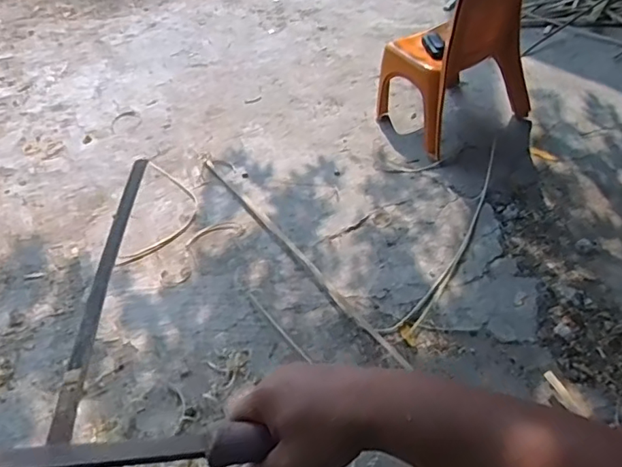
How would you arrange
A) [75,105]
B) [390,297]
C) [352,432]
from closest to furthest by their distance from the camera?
[352,432] < [390,297] < [75,105]

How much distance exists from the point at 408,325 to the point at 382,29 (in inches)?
60.02

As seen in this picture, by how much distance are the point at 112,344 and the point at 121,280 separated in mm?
159

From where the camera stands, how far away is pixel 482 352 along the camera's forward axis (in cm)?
102.0

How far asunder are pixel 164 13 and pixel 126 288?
171.0 centimetres

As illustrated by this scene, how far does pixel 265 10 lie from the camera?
2451mm

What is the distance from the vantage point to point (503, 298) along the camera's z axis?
1.099 meters

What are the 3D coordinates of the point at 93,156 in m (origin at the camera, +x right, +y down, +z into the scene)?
(-0.608, -0.222, 1.586)

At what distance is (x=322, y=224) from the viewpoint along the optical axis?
4.239 feet

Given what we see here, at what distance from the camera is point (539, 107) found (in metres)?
1.690

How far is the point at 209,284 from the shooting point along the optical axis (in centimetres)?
117.7

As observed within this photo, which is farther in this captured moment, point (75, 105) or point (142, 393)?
point (75, 105)

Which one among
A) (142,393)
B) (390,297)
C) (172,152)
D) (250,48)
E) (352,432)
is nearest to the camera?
(352,432)

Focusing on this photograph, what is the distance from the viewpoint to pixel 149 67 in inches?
78.89

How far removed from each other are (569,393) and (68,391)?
83.3 cm

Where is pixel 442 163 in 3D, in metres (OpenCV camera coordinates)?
(0.359, -0.192, 1.439)

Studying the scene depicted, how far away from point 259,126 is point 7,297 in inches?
31.66

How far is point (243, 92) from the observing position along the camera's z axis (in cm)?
182.6

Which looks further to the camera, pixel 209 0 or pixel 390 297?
pixel 209 0

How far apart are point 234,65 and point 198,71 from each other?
0.131m

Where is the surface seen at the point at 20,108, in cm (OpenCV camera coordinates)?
(-93.6, -41.0, 183.3)

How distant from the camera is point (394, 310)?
109.3cm

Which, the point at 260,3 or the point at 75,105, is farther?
the point at 260,3
